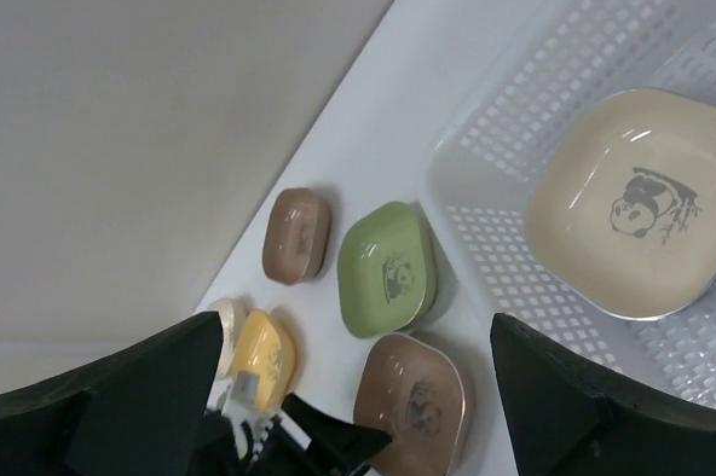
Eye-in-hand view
[INFO] lateral correction for the cream plate at 628,214: right
[INFO] the green plate at 390,268 horizontal side vs hand: right
[INFO] distance from fingertips to the plastic bin at 489,160 (centimetres): 29.0
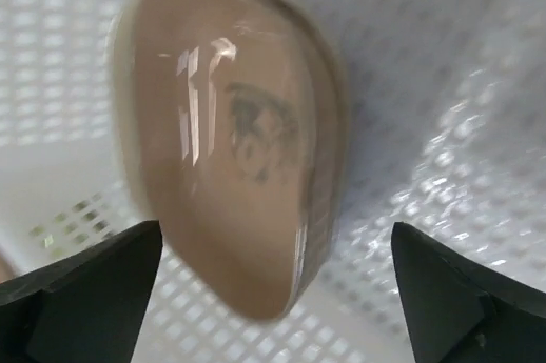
[INFO] lateral correction for the plate at 229,195: left
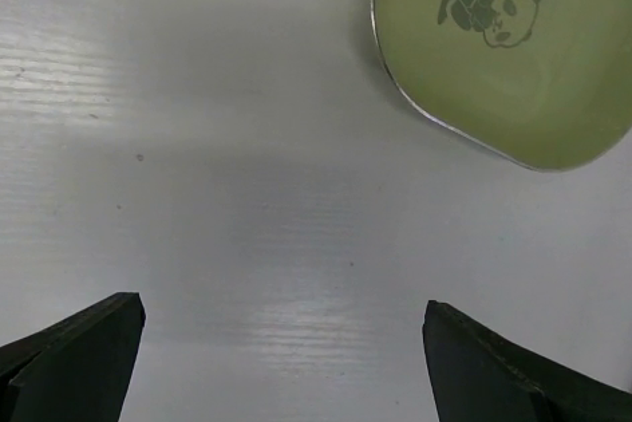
[INFO] lateral correction for the panda-print green plate at 541,26: right
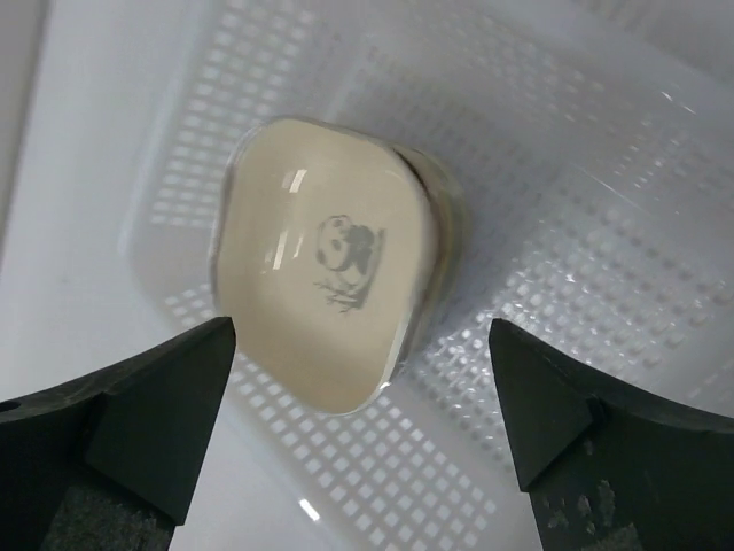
[INFO] lateral correction for the cream plate at 327,276: left
